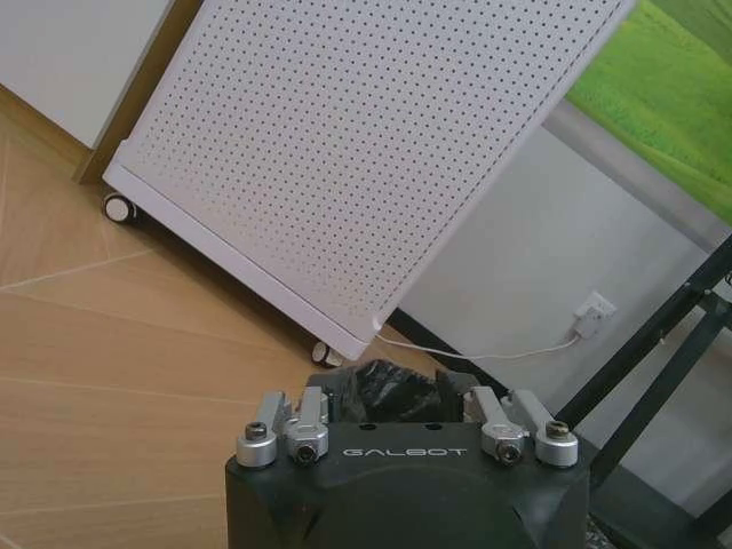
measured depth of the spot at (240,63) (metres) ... 0.73
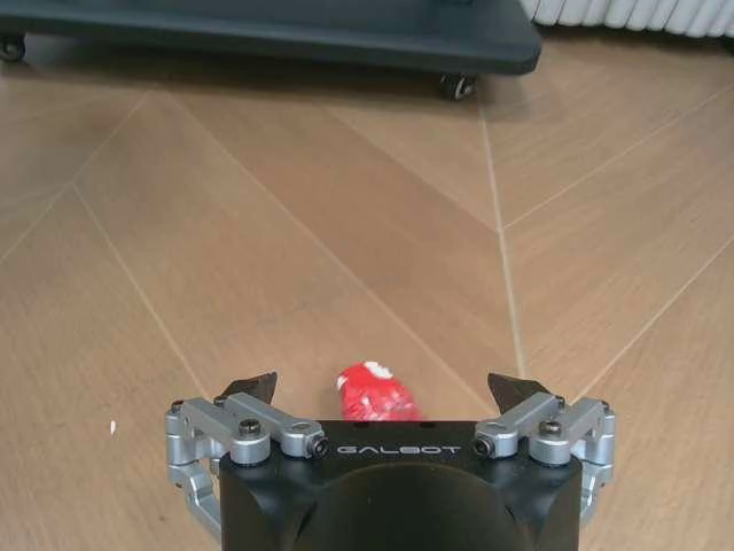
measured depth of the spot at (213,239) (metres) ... 0.39
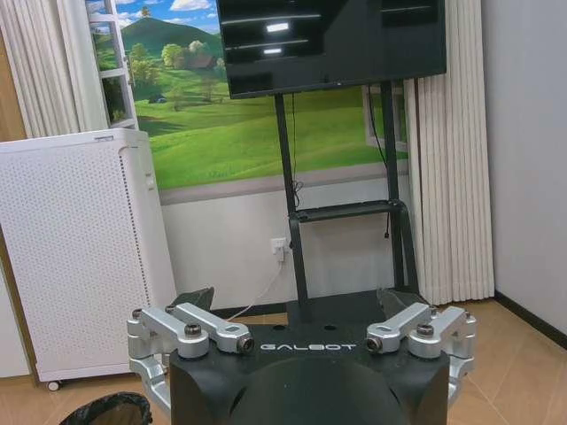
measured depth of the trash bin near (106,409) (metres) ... 1.03
